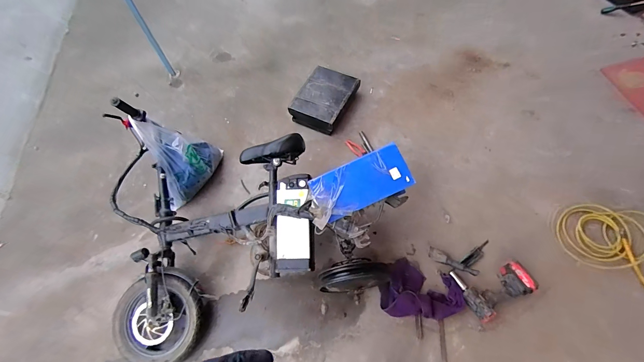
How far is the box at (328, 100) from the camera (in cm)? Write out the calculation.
Opposite edges: (338, 71), (306, 127)
Real span parallel to the image plane ≈ 33.2 cm
Span in the image = √((338 − 306)² + (127 − 71)²) = 64 px
Focal length ≈ 300 px
Distance from the camera = focal length × real span / span in the image = 300 × 33.2 / 64 = 155.6 cm
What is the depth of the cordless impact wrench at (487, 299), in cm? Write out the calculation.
Opposite edges: (465, 301), (522, 264)
Real span parallel to the image plane ≈ 26.2 cm
Span in the image = √((522 − 465)² + (301 − 264)²) = 68 px
Distance from the camera = focal length × real span / span in the image = 300 × 26.2 / 68 = 115.6 cm
